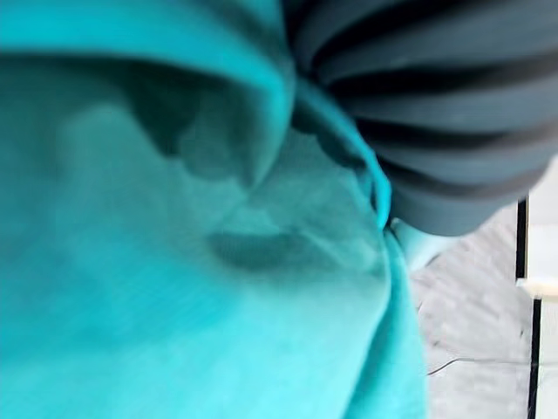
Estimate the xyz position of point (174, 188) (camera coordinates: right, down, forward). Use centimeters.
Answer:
(-2.7, -0.7, 6.3)

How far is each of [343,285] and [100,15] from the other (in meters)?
0.091

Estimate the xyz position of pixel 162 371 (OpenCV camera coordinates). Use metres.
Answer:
(-0.025, 0.031, 0.053)

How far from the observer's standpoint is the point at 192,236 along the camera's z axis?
62mm

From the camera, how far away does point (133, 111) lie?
0.199 ft

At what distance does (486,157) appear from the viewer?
2.83 inches

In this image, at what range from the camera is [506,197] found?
0.089 m

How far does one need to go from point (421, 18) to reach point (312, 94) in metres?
0.031

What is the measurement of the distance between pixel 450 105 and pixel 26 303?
9.7 centimetres

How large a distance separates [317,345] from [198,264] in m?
0.038

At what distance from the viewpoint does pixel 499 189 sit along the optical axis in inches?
3.38

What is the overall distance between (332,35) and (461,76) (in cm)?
3.2

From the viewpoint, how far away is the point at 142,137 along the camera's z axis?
0.061 meters

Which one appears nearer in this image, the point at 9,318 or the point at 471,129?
the point at 9,318

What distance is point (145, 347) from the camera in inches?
2.06

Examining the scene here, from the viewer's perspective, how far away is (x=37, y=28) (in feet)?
0.200

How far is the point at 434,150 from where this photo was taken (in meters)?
0.076

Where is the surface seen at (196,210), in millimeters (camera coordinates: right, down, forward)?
(-22, -2, 65)

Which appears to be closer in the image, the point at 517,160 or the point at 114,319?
the point at 114,319
